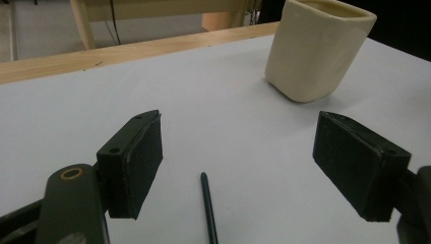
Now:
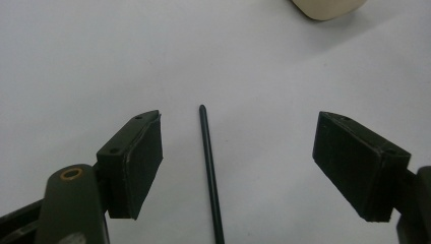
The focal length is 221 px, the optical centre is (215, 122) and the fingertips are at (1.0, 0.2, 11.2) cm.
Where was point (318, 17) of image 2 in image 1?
[300, 99]
